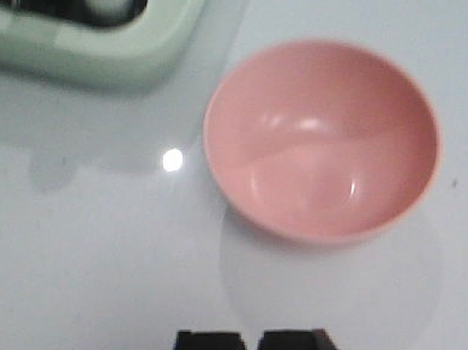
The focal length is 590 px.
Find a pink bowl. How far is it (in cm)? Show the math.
Pixel: (323, 139)
Edges: (262, 53), (379, 229)
Span in pixels = √((379 - 262)² + (229 - 53)²) = 211 px
Actual span ≈ 12.6 cm
Distance from the camera = focal length · actual span / span in pixels = 590 · 12.6 / 211 = 35.2 cm
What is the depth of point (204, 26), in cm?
45.1
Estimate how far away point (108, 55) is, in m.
0.360
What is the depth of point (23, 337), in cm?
33.7
